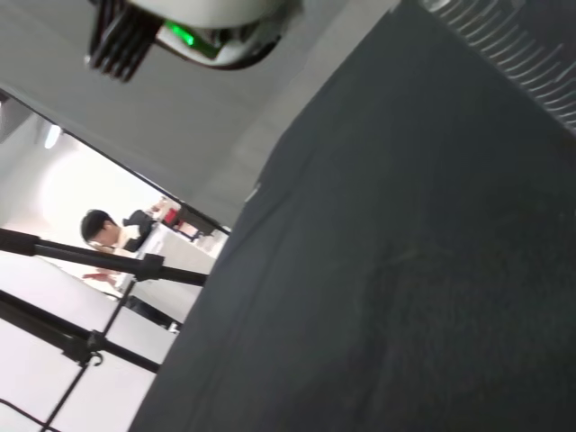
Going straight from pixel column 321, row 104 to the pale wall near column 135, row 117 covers 135.0 centimeters.
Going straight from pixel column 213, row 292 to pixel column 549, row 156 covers 49.4 centimeters.
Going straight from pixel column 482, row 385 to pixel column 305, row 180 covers 42.1 centimeters.
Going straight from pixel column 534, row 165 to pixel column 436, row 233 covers 5.5 centimeters.
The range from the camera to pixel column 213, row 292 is 65.7 centimeters.
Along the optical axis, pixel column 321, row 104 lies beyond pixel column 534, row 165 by 56.3 centimeters.
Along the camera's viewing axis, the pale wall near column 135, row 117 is 198.0 centimeters out.
